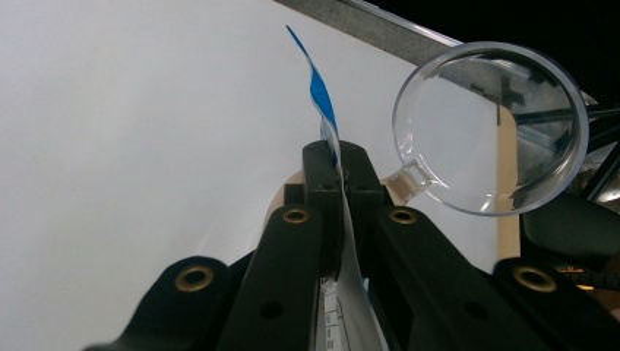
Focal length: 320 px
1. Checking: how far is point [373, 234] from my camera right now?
81 mm.
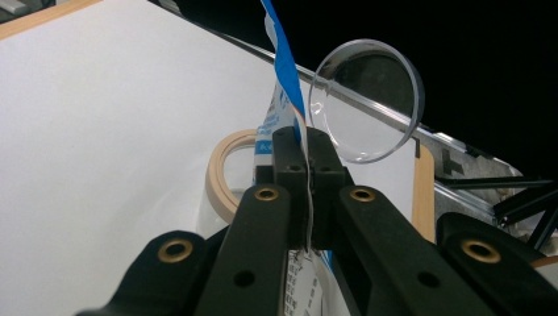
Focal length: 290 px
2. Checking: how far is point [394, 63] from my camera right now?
175 mm.
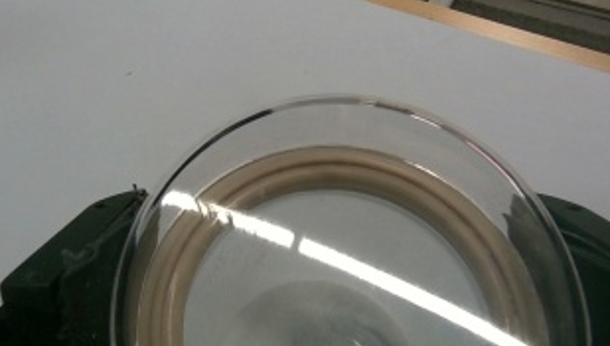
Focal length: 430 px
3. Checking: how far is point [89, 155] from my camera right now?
217 mm.
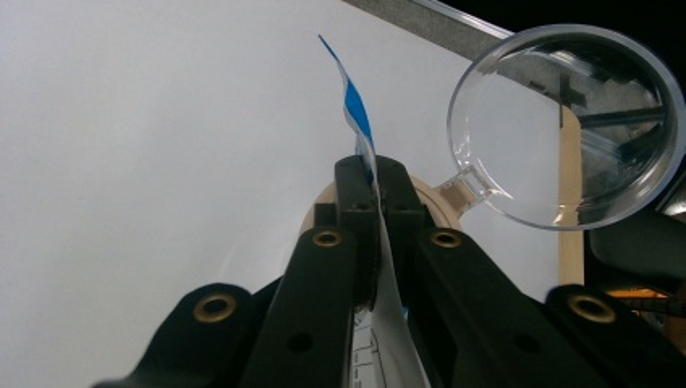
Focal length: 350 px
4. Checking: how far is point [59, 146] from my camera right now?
226 mm.
